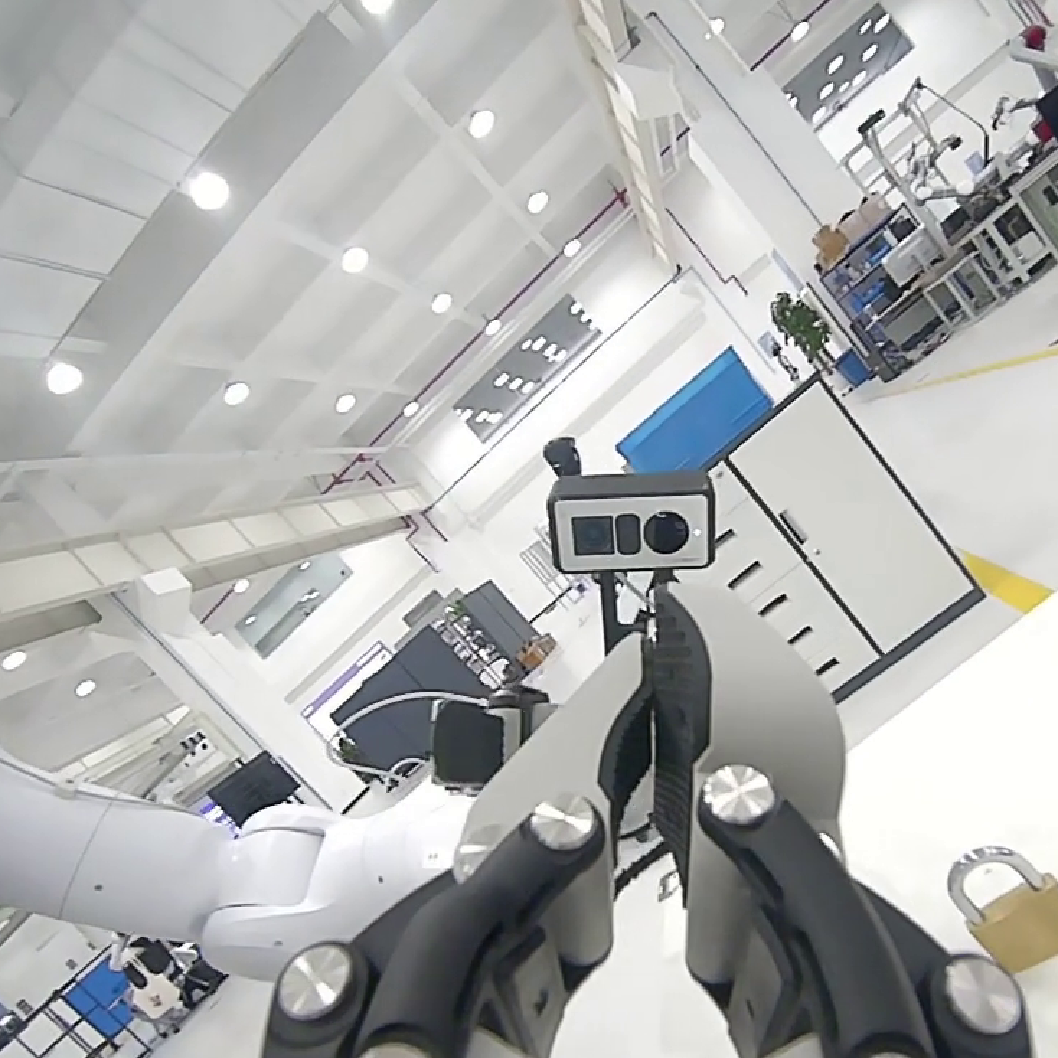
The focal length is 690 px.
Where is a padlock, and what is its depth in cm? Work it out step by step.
Pixel: (1016, 913)
Endpoints: (973, 937), (1049, 874)
Size in the image = √((1049 − 973)² + (937 − 874)²) = 99 px
Actual size ≈ 4.4 cm
Distance = focal length × actual size / size in the image = 690 × 4.4 / 99 = 30.7 cm
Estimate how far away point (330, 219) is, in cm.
428.4
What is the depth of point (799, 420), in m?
2.20
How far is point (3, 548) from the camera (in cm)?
423.7
